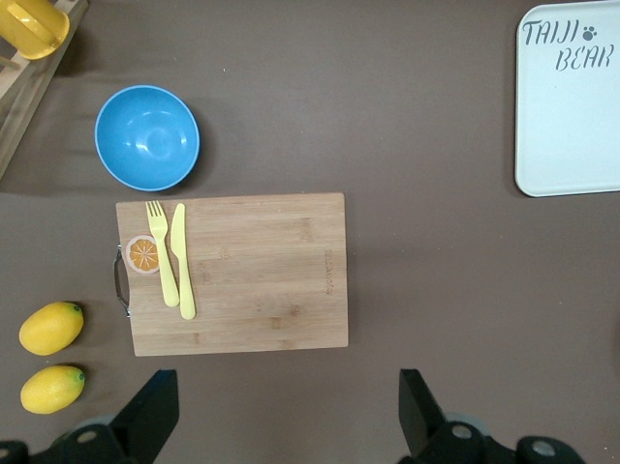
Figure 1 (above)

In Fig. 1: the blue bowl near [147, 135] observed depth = 52.3 centimeters.
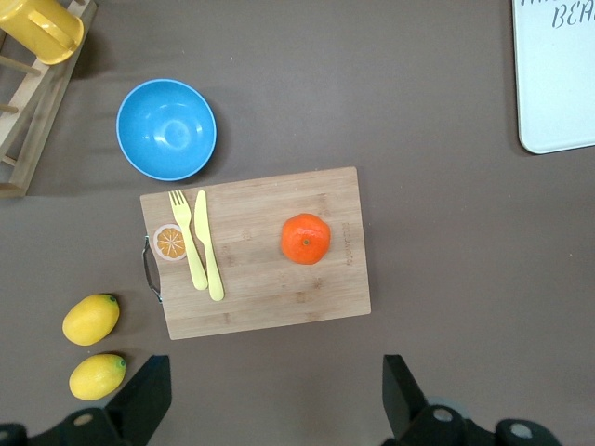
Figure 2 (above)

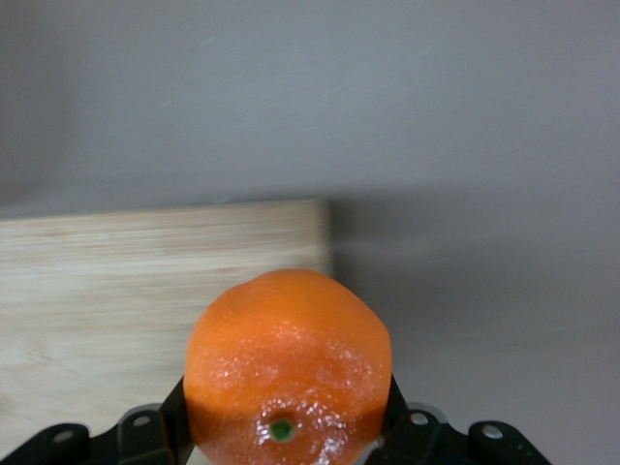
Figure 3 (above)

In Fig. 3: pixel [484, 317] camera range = 23.8 centimeters.
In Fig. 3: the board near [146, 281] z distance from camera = 21.7 centimeters.
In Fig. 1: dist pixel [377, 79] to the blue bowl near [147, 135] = 33.4 centimeters.
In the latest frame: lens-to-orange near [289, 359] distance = 11.0 centimeters.
